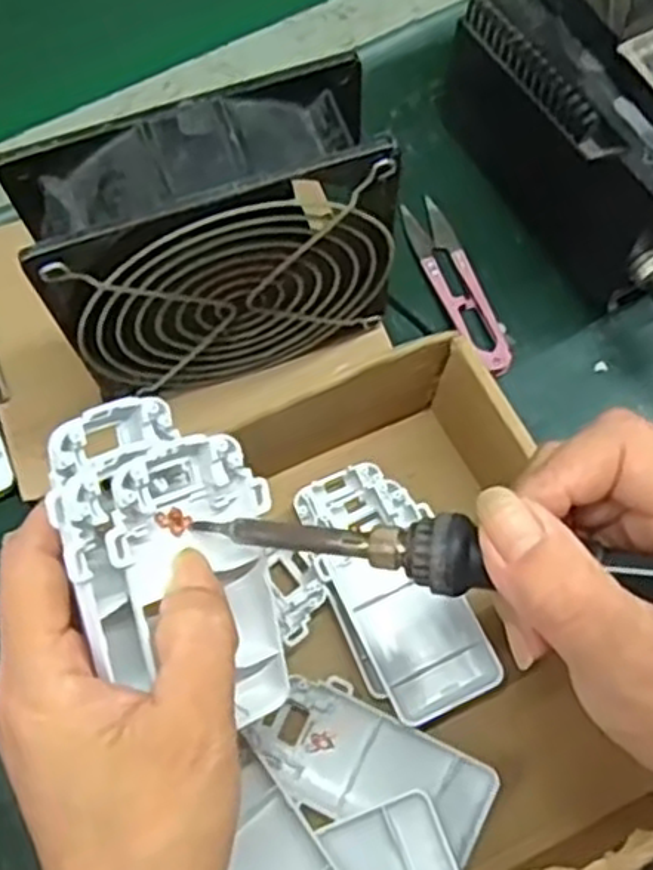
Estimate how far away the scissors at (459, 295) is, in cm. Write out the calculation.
Opposite edges: (406, 205), (496, 376)
Physical span across the line of sight: about 9.5 cm
Span in pixels = sqrt((496 - 406)^2 + (376 - 205)^2) = 193 px
Focal length: about 900 px
Distance from the camera = focal length * physical span / span in pixels = 900 * 9.5 / 193 = 44.3 cm
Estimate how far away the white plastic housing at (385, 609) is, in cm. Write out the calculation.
Opposite edges: (338, 471), (453, 711)
Physical span across the line of sight: about 11.2 cm
Span in pixels = sqrt((453 - 338)^2 + (711 - 471)^2) = 266 px
Distance from the camera = focal length * physical span / span in pixels = 900 * 11.2 / 266 = 37.9 cm
